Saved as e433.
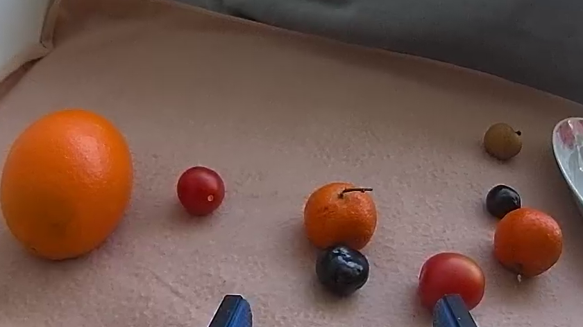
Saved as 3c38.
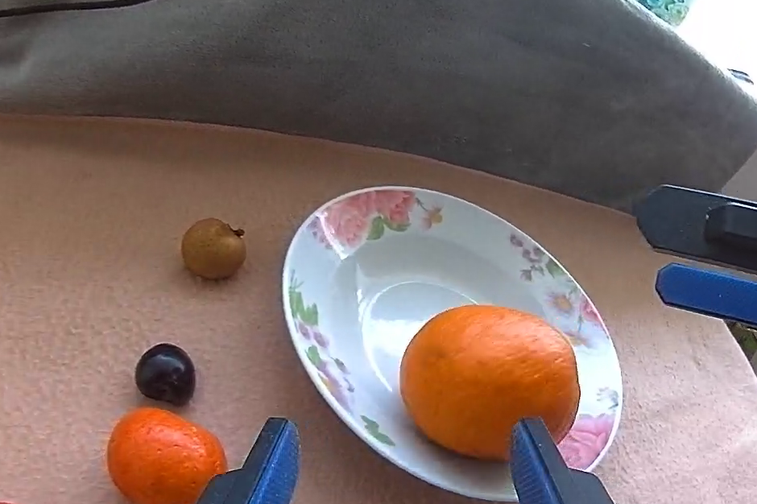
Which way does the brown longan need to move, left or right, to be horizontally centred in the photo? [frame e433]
left

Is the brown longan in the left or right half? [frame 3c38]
left

